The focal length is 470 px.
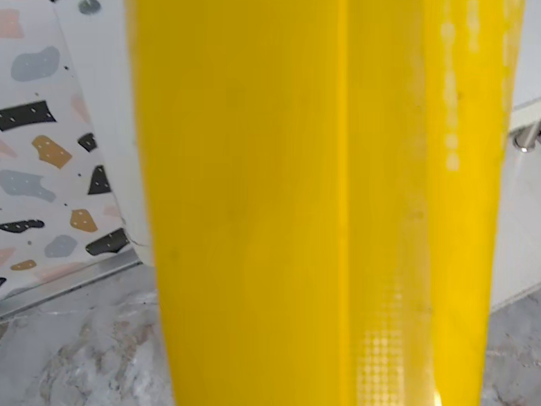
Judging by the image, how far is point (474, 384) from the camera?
2.35 inches

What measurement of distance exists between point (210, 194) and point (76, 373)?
56.4 centimetres

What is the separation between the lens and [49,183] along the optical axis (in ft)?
1.882

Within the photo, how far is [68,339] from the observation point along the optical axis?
1.909ft

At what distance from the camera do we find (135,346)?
56.3cm

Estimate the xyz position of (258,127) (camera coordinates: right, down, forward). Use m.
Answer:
(-0.001, -0.008, 0.061)

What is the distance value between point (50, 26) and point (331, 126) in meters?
0.474

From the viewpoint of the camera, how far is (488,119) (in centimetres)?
6.1

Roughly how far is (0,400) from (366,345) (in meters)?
0.604

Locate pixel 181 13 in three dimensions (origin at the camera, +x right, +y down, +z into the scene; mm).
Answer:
(-10, -21, 64)

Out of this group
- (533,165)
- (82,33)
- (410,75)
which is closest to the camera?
(410,75)

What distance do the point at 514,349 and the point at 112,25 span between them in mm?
490

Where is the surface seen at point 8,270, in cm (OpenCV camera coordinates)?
(-30.7, 8.2, 62.1)

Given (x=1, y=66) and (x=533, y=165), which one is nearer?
(x=1, y=66)

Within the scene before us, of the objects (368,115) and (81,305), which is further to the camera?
(81,305)

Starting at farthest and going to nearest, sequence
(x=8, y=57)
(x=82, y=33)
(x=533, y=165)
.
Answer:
(x=533, y=165) → (x=8, y=57) → (x=82, y=33)

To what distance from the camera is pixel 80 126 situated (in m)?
0.545

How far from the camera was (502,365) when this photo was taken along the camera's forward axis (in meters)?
0.485

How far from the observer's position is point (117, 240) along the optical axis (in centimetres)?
66.3

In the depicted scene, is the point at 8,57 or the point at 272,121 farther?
the point at 8,57

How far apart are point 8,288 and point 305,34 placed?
2.199ft

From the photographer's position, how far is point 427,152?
0.195ft

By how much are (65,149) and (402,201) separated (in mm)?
548
